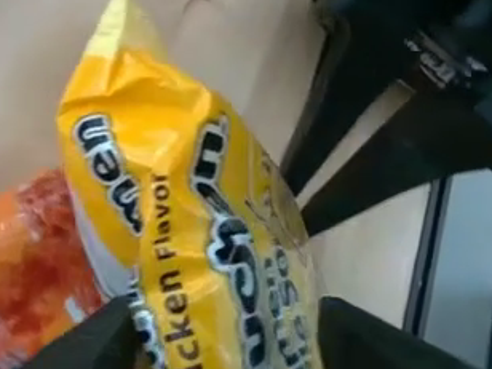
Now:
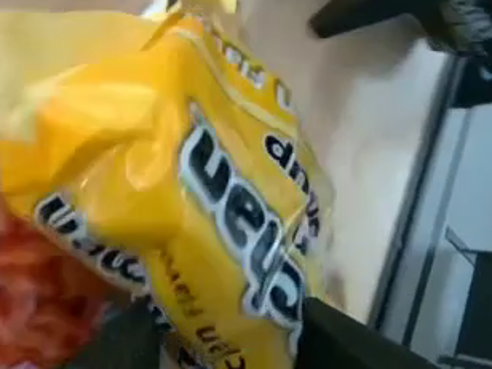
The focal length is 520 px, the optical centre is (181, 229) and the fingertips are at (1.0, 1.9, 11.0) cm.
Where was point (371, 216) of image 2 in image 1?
[383, 253]
